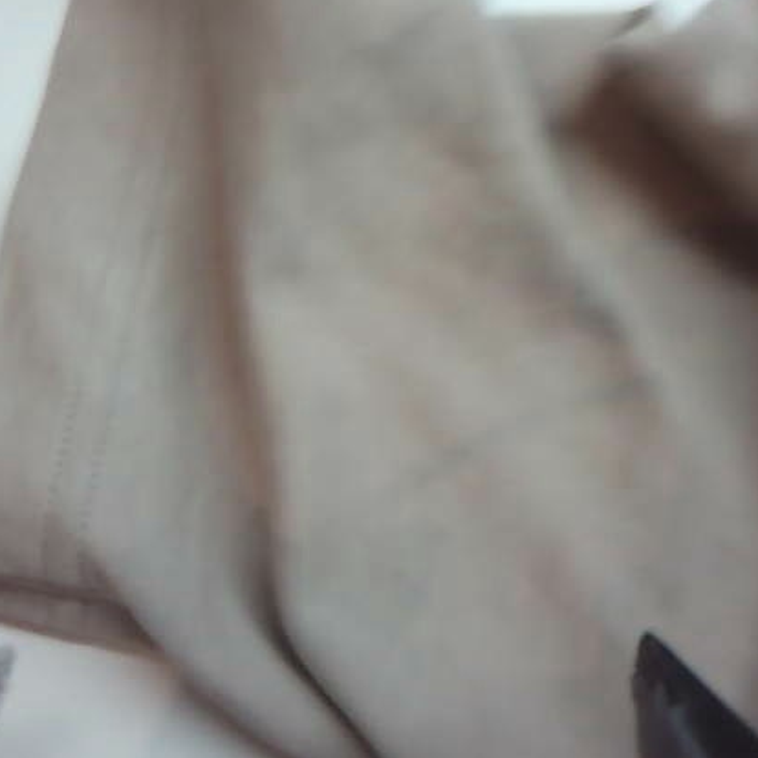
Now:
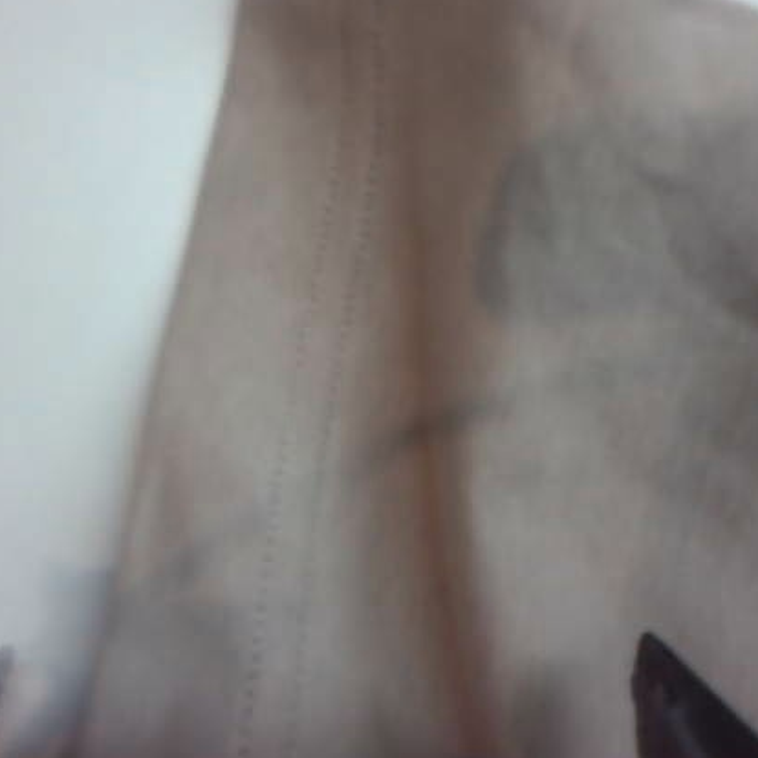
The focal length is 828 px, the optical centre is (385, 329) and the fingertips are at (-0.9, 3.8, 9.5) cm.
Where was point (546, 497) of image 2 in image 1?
[307, 284]
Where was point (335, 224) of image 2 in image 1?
[155, 99]
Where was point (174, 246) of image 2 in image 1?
[29, 114]
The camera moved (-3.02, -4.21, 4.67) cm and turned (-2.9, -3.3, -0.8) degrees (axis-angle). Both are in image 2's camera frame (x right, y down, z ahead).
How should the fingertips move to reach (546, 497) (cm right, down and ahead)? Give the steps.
In image 1: (307, 284)
Lens distortion: small
Corrected for the turn = (307, 284) rotated by (2.9, 3.3, 0.8) degrees = (356, 241)
Parallax in y = 241 - 497 = -256 px
Pixels from centre = 241 - 329 = -88 px
Depth = (focal length · move down - pixels from centre · move ahead) / parallax = (828 · (-4.21) - (-88) · 4.67) / (-256) = (-3485.88 - (-410.96)) / (-256) = -3074.92 / (-256) = 12.0 cm
Right of the camera = (x - centre x) · depth / focal length = (546 - 385) · 12.0 / 828 = 2.3 cm
Down from the camera = (y - centre y) · depth / focal length = (497 - 329) · 12.0 / 828 = 2.4 cm
Offset = (right, down, depth) - fingertips = (2.3, 2.4, 12.0) - (-0.9, 3.8, 9.5) = (3.2, -1.4, 2.5) cm
If I closed now, would that point be between the fingertips? no
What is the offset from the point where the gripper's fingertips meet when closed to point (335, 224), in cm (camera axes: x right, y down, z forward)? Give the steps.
In image 1: (155, 99)
Lens distortion: small
Corrected for the turn = (155, 99) rotated by (2.9, 3.3, 0.8) degrees = (206, 54)
Parallax in y = 54 - 224 = -170 px
Pixels from centre = 54 - 329 = -275 px
Depth = (focal length · move down - pixels from centre · move ahead) / parallax = (828 · (-4.21) - (-275) · 4.67) / (-170) = (-3485.88 - (-1284.25)) / (-170) = -2201.63 / (-170) = 13.0 cm
Right of the camera = (x - centre x) · depth / focal length = (335 - 385) · 13.0 / 828 = -0.8 cm
Down from the camera = (y - centre y) · depth / focal length = (224 - 329) · 13.0 / 828 = -1.6 cm
Offset = (right, down, depth) - fingertips = (-0.8, -1.6, 13.0) - (-0.9, 3.8, 9.5) = (0.1, -5.4, 3.5) cm
If I closed now, would that point be between the fingertips? no
